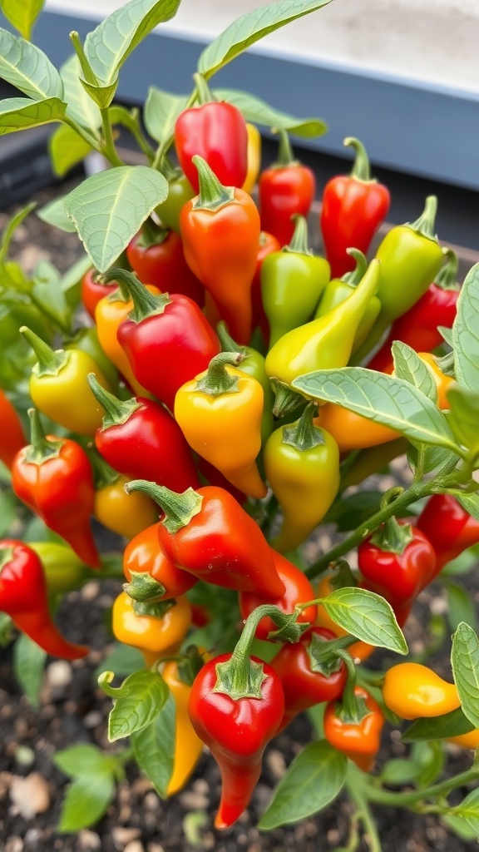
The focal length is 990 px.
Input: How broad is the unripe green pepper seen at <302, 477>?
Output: 0.021 metres
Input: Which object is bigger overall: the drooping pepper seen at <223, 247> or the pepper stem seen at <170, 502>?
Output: The drooping pepper
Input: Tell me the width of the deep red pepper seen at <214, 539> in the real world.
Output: 0.023 metres
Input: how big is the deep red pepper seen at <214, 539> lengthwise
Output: 0.052 metres
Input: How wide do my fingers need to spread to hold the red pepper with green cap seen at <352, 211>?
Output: 0.021 metres
